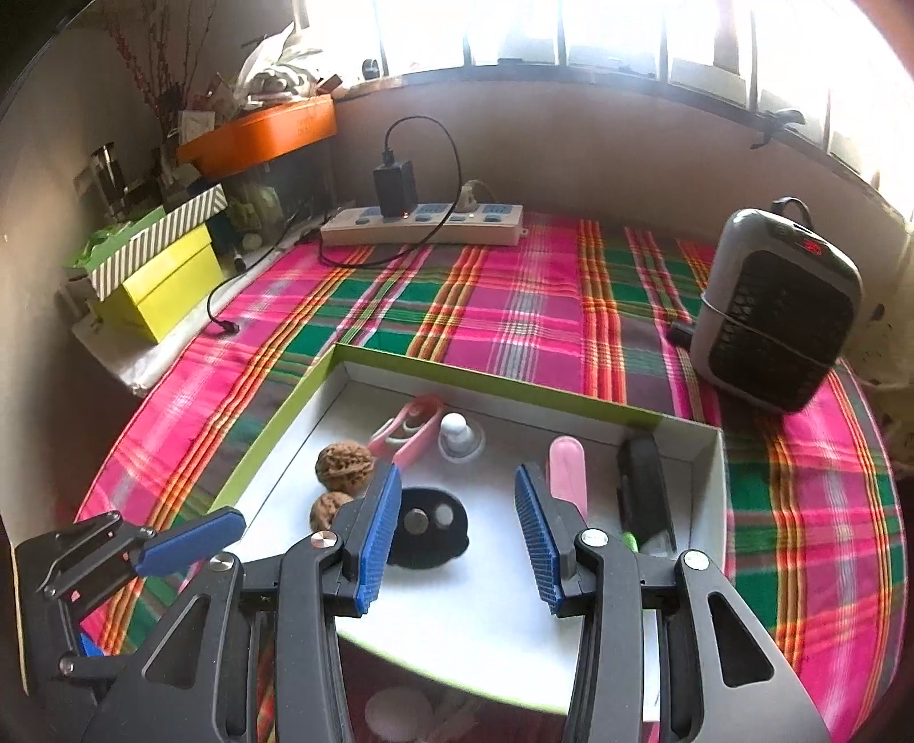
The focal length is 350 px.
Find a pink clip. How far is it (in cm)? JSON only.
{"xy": [417, 424], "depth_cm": 19.9}
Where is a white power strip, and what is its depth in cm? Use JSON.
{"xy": [493, 223], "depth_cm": 35.8}
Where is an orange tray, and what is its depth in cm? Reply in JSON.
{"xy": [258, 138], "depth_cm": 33.1}
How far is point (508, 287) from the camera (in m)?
0.309
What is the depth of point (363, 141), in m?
0.464
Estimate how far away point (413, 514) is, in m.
0.148
